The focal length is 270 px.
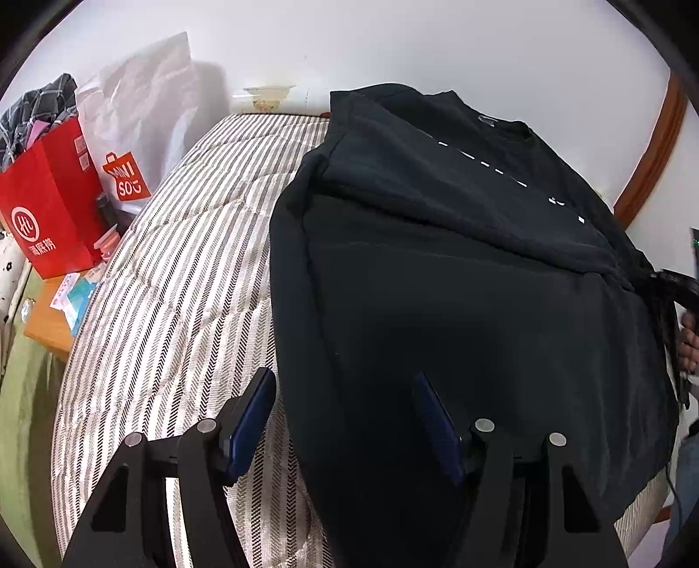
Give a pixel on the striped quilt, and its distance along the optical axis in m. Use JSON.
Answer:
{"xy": [175, 306], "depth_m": 0.138}

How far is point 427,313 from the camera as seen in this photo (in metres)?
0.152

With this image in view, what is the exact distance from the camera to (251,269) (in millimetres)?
160

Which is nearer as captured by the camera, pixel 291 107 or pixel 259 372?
pixel 259 372

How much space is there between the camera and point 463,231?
20.6cm

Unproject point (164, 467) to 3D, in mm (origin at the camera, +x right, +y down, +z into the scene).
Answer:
(-58, 52, 59)

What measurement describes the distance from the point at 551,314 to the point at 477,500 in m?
0.180

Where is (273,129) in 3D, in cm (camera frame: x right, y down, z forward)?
(-9.6, -22.6, 29.0)

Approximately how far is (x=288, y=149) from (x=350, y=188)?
0.123 meters

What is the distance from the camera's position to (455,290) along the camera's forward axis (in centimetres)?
16.5

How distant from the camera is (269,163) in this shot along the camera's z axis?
23.6 cm

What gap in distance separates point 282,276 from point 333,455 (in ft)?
0.307

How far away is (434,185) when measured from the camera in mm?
248

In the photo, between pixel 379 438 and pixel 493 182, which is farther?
pixel 493 182

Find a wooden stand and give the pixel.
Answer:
(48, 323)

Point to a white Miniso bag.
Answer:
[140, 131]

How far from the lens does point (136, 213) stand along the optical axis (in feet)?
1.109

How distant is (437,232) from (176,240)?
0.200 metres

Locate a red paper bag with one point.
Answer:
[48, 214]

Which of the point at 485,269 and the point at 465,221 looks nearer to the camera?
the point at 485,269

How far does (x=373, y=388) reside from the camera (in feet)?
0.407

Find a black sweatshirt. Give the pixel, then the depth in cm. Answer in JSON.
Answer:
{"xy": [459, 284], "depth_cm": 16.8}
